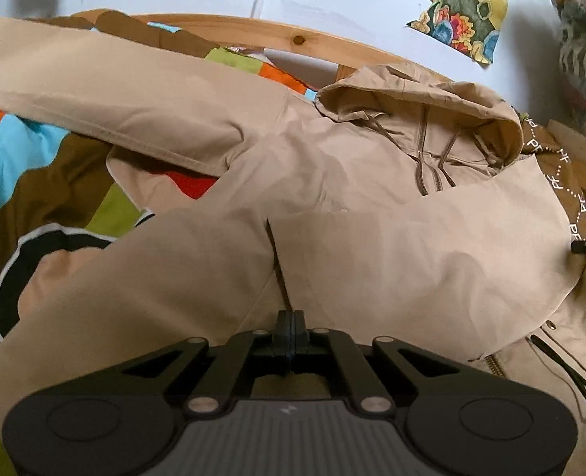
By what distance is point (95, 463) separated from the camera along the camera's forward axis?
32 mm

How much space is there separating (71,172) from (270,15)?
1.692 feet

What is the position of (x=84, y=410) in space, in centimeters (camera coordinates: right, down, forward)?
(-4.9, 4.0, 4.7)

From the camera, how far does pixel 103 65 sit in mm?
220

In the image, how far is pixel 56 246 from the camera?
0.15 metres

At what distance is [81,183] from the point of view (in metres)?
0.18

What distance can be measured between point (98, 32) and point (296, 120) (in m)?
0.30

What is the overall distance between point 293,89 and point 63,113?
0.36m

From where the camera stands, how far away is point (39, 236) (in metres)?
0.14

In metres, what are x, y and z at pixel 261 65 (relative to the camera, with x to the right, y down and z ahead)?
(-0.049, -0.273, 0.404)

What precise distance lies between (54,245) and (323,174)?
237 millimetres

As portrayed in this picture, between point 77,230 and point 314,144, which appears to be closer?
point 77,230

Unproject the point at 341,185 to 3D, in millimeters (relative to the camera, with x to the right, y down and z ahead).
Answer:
(48, -52, 282)

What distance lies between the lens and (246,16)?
469 mm

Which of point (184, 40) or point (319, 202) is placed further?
point (184, 40)

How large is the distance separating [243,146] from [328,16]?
0.43 meters

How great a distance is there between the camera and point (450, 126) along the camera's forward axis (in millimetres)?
381

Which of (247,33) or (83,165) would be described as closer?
(83,165)

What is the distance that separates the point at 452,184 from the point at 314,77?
0.32 meters

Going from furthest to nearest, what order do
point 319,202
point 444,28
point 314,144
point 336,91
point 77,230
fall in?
point 444,28 → point 336,91 → point 314,144 → point 319,202 → point 77,230

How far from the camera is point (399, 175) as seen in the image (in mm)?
336

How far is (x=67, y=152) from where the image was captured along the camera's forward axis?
173mm

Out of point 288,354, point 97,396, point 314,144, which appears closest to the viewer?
point 97,396
